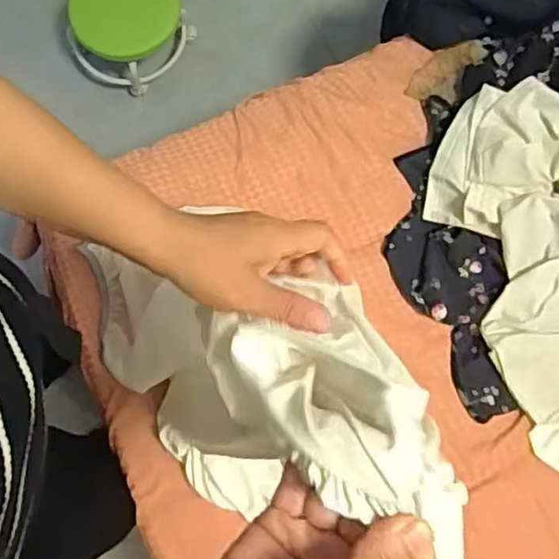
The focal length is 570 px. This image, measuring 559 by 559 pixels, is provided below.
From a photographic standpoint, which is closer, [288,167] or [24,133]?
[24,133]

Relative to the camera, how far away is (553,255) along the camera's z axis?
2.735ft

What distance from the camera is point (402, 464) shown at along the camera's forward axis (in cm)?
31.2

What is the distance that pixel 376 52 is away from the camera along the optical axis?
907 millimetres

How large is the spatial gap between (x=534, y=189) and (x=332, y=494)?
0.625 metres

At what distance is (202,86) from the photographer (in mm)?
1347

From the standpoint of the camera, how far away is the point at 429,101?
867 mm

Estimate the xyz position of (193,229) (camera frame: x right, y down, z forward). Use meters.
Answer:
(-0.056, -0.035, 0.364)

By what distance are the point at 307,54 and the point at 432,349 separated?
0.808 m

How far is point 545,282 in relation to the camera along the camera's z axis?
0.829 meters

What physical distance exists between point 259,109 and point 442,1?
0.332 metres

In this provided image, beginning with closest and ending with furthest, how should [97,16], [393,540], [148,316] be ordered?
[393,540] < [148,316] < [97,16]

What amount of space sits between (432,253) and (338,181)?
154 millimetres

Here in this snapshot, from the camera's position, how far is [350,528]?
335 mm

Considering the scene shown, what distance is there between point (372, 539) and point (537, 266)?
23.72 inches

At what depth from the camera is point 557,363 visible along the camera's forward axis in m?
0.852

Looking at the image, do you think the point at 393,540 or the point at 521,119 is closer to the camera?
the point at 393,540

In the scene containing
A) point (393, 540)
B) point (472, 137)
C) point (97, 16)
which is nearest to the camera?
point (393, 540)

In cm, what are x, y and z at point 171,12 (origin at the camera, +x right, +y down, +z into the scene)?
(-24.4, -61.7, 120.1)

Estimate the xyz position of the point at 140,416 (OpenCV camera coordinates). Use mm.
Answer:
(-180, 158, 757)

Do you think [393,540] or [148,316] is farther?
[148,316]

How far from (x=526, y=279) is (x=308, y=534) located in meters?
0.585

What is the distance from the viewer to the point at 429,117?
86.9 centimetres
